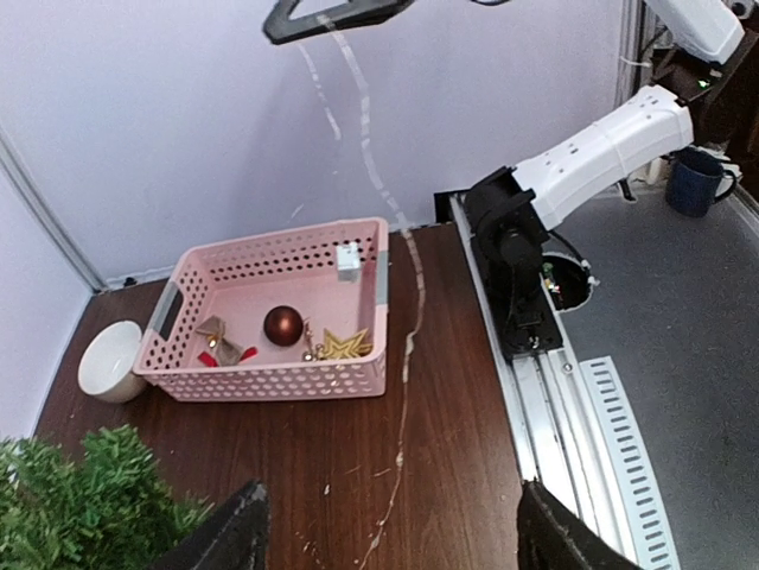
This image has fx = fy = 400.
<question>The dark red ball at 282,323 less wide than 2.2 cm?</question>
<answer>no</answer>
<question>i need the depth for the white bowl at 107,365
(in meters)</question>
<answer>Approximately 0.464 m.</answer>
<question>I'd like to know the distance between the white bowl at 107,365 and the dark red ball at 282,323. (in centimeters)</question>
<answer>Straight line: 28.5 cm.</answer>
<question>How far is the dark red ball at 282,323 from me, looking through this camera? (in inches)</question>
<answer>17.7 in from the camera.</answer>
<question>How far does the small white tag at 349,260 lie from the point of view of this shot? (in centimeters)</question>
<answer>Estimated at 52.2 cm.</answer>
